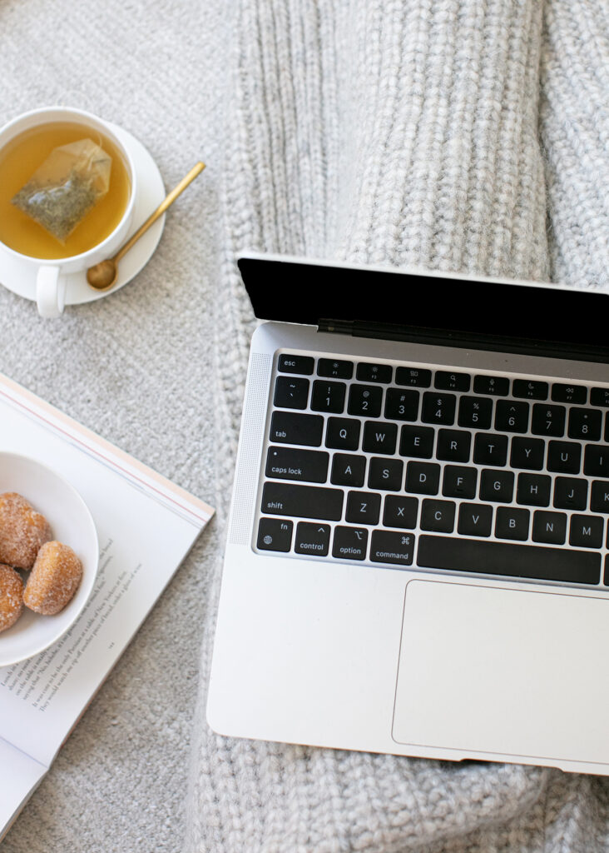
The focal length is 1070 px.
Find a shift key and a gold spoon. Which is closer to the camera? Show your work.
Shift key: at (301, 501), depth ≈ 57.0 cm
Gold spoon: at (111, 265), depth ≈ 65.8 cm
Comparison: 57.0 < 65.8
Closer: shift key
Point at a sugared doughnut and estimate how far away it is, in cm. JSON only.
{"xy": [52, 579], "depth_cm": 59.8}
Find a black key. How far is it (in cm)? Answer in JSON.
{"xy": [508, 559], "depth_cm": 57.0}
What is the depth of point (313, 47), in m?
0.674
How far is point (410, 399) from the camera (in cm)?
57.9
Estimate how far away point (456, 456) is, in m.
0.575
